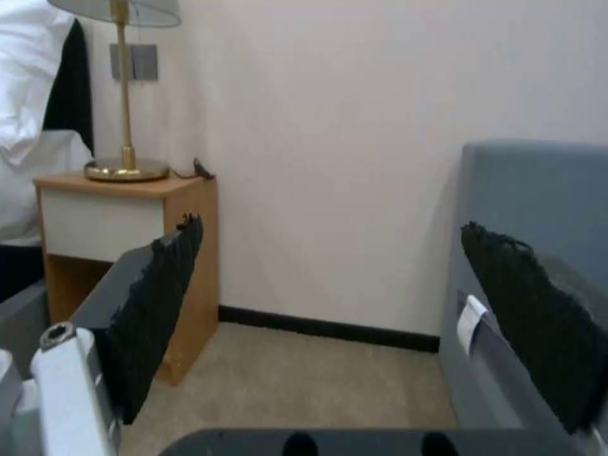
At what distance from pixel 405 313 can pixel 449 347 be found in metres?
0.191

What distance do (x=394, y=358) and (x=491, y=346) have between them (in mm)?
493

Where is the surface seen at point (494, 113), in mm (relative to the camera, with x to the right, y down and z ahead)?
(601, -274, 965)

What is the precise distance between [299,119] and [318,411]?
0.701 metres

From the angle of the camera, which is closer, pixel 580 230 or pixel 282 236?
pixel 580 230

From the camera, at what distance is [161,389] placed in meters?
0.901

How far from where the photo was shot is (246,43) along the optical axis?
1048 mm

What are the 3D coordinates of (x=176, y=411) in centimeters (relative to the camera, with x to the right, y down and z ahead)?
(-34.9, 37.5, 83.5)

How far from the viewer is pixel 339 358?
42.05 inches

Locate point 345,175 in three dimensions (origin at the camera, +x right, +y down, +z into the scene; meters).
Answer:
(0.142, -0.140, 1.067)

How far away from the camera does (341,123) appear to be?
1042mm

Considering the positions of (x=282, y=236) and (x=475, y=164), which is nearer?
(x=475, y=164)

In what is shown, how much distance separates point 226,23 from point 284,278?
705mm

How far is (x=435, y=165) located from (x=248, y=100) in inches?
25.91

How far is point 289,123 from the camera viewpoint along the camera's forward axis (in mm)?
1068

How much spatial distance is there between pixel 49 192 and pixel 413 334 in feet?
3.923

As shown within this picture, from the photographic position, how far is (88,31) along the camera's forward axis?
1.107 m

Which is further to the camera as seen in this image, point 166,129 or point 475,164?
point 166,129

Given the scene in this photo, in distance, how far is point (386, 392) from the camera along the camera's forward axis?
37.23 inches

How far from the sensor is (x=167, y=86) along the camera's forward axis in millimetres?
1113

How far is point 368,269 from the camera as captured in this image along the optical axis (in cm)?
110.9
